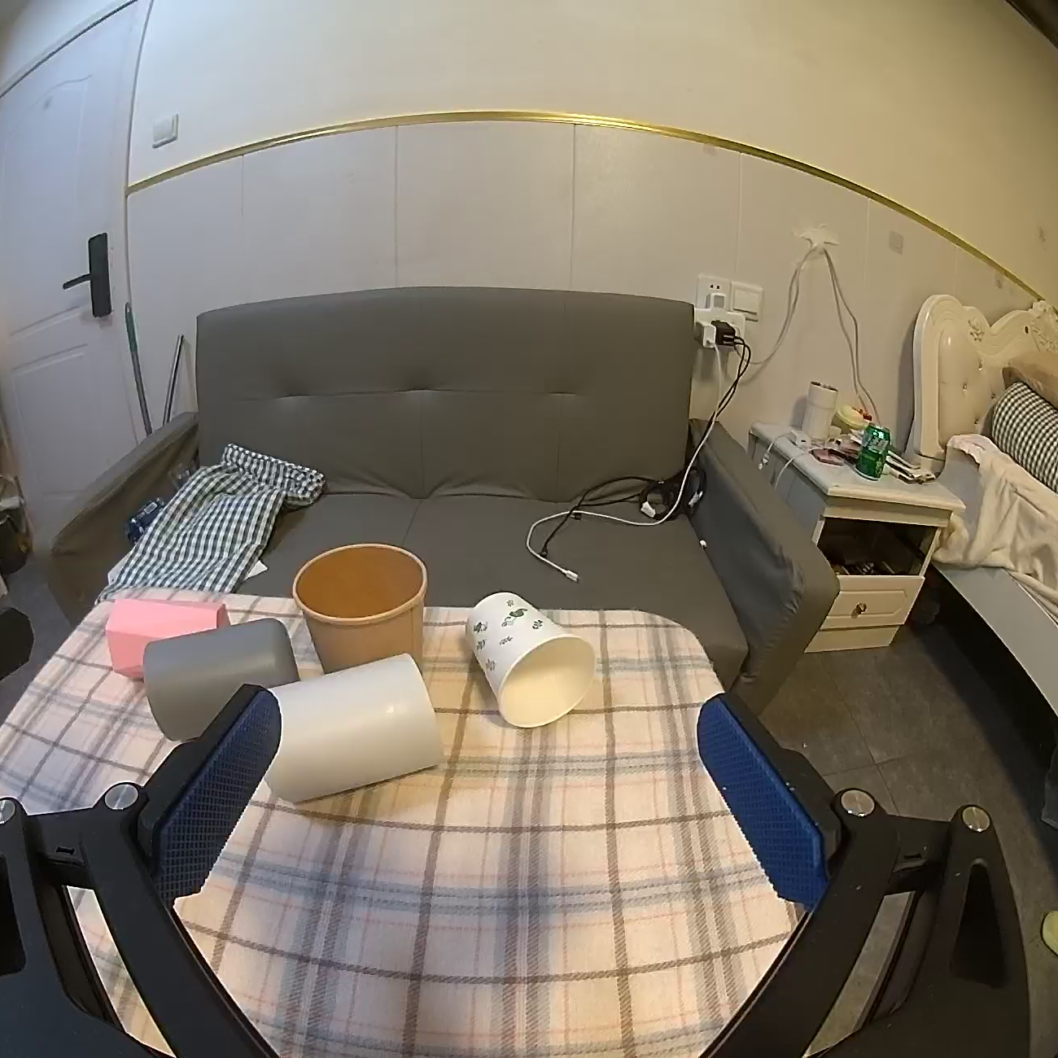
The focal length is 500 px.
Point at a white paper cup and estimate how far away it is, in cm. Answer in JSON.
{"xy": [539, 670], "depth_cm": 33.8}
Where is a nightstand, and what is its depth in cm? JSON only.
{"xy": [846, 504], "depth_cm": 84.5}
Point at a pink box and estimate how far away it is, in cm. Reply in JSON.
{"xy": [136, 622], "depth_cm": 31.0}
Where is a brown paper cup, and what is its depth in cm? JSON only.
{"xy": [358, 596], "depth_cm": 36.3}
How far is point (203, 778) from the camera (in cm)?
6.9
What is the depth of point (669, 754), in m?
0.301
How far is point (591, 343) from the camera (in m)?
0.978
